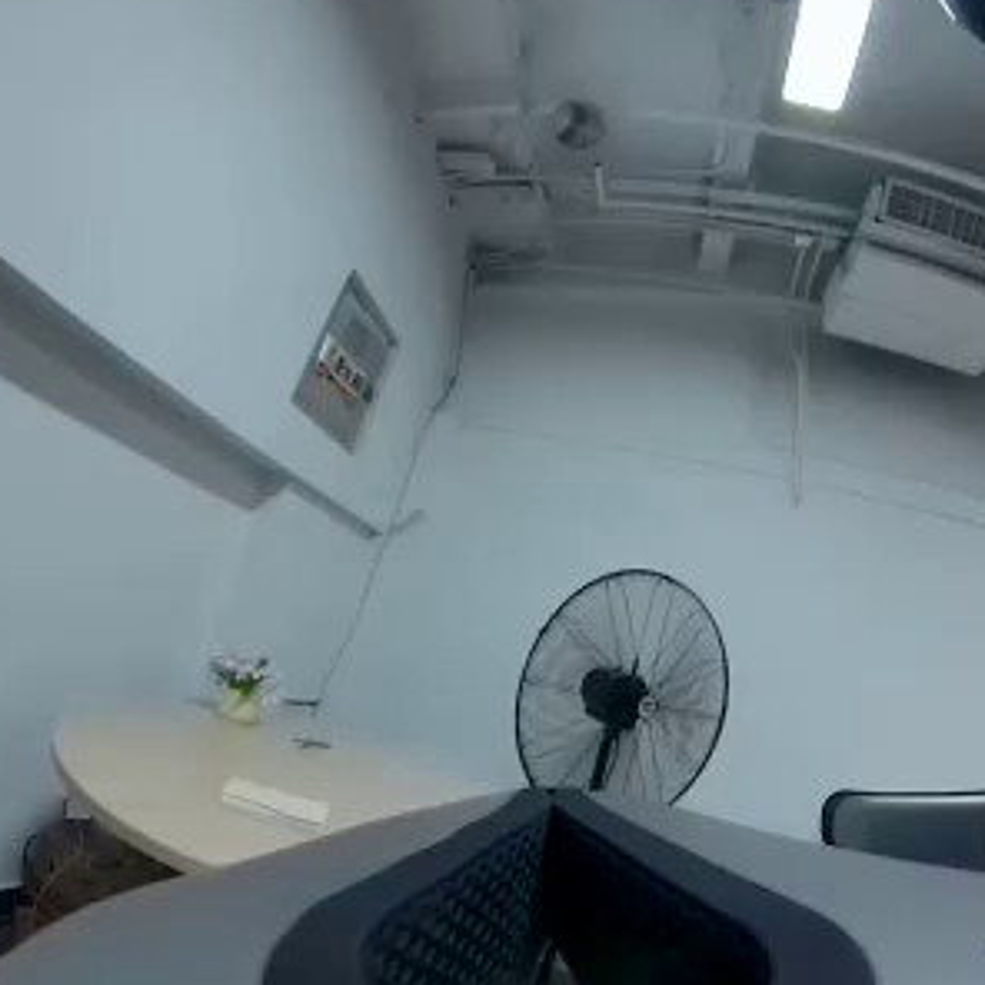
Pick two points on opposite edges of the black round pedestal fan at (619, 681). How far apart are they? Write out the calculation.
True span: about 63.8 cm
Endpoints: (523, 670), (728, 694)
Span in pixels = sqrt((728 - 523)^2 + (694 - 670)^2) = 206 px
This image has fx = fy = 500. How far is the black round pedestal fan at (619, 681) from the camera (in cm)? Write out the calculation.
Depth = focal length * true span / span in pixels = 500 * 63.8 / 206 = 154.9 cm
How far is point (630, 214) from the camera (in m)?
2.170
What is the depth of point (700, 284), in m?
2.424
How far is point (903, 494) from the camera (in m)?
2.087
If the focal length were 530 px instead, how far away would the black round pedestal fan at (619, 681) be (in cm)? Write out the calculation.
Depth = focal length * true span / span in pixels = 530 * 63.8 / 206 = 164.1 cm
